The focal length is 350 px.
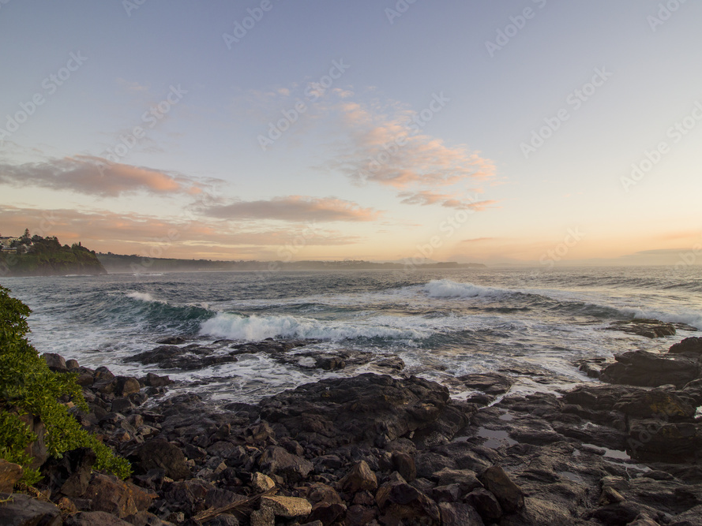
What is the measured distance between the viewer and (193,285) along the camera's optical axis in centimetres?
7523

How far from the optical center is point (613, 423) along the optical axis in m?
10.1

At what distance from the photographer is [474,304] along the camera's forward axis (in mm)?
40450

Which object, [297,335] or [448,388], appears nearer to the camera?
[448,388]

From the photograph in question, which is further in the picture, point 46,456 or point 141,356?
point 141,356

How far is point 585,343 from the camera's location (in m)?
20.6

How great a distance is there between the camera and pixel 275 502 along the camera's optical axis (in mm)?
5962

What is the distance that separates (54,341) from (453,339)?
25223 millimetres

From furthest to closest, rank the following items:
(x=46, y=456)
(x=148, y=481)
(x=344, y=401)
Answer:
(x=344, y=401), (x=148, y=481), (x=46, y=456)

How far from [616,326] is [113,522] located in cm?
3062

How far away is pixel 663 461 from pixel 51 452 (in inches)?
499

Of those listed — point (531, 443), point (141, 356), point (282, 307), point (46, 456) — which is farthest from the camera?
point (282, 307)

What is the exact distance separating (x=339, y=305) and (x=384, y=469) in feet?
101

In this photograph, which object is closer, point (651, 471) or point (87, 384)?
point (651, 471)

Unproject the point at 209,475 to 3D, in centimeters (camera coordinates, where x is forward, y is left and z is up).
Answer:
(732, 297, -447)

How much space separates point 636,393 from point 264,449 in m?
11.5

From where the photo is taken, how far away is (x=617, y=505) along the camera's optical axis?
6.25 m

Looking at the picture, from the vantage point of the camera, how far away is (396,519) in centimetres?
607

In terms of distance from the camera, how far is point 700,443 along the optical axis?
339 inches

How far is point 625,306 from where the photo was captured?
3249 centimetres

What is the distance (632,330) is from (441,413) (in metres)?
20.5

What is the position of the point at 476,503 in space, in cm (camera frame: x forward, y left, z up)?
(633, -227, -436)

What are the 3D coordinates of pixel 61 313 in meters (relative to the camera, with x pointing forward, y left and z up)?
(33.42, 27.81, -4.91)
